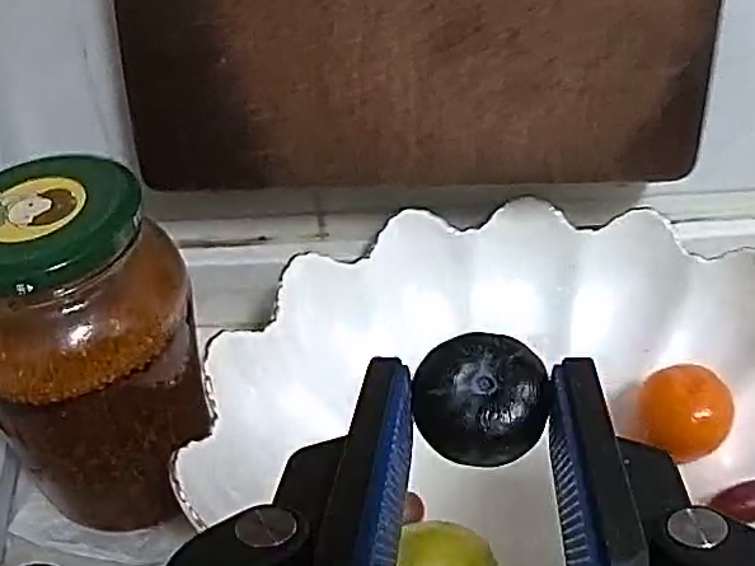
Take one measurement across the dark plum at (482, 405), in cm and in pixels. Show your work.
True size ≈ 2.2 cm
Edges: (482, 332), (482, 468)
Apparent size = 468 - 332 = 136 px
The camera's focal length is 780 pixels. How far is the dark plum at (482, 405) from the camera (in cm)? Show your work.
Depth = focal length * true size / apparent size = 780 * 2.2 / 136 = 12.6 cm
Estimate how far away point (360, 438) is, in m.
0.097
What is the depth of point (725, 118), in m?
0.404
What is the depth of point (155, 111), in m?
0.329
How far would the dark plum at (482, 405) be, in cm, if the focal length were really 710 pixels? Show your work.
Depth = focal length * true size / apparent size = 710 * 2.2 / 136 = 11.5 cm
